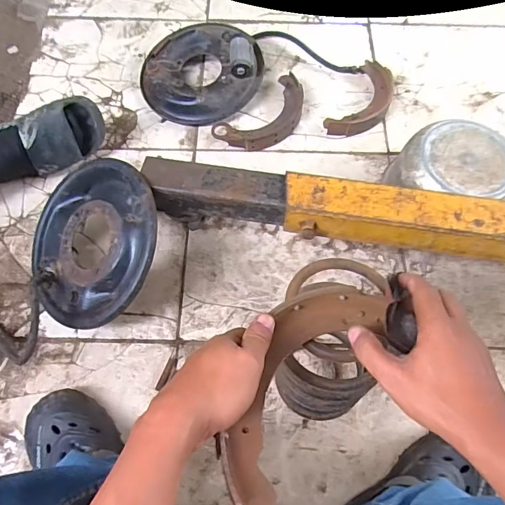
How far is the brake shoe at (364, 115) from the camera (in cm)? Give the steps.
Opposite edges: (386, 67), (337, 135)
Actual span across the view: about 18.5 cm
Span in pixels = sqrt((386 - 337)^2 + (135 - 67)^2) = 84 px
Focal length: about 430 px
Distance from the camera = focal length * actual span / span in pixels = 430 * 18.5 / 84 = 94.7 cm
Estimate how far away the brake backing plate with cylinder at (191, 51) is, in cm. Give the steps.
Opposite edges: (140, 73), (263, 73)
Actual span across the view: about 27.0 cm
Span in pixels = 263 - 140 = 123 px
Distance from the camera = focal length * actual span / span in pixels = 430 * 27.0 / 123 = 94.4 cm
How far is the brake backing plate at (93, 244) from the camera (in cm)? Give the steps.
Opposite edges: (93, 159), (93, 328)
Actual span across the view: about 27.8 cm
Span in pixels = 328 - 159 = 169 px
Distance from the camera = focal length * actual span / span in pixels = 430 * 27.8 / 169 = 70.7 cm
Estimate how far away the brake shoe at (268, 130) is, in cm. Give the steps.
Opposite edges: (215, 138), (297, 79)
Actual span across the view: about 21.7 cm
Span in pixels = sqrt((297 - 215)^2 + (138 - 79)^2) = 101 px
Distance from the camera = focal length * actual span / span in pixels = 430 * 21.7 / 101 = 92.4 cm
